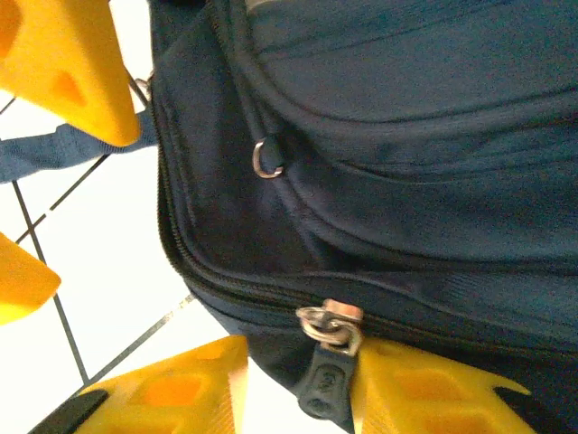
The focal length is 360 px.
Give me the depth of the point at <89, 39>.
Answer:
6.9 centimetres
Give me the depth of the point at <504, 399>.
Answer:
5.8 centimetres
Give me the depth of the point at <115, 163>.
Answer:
19.4 centimetres
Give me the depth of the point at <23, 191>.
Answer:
21.7 centimetres
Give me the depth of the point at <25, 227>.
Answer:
20.8 centimetres
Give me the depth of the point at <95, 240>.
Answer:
18.6 centimetres
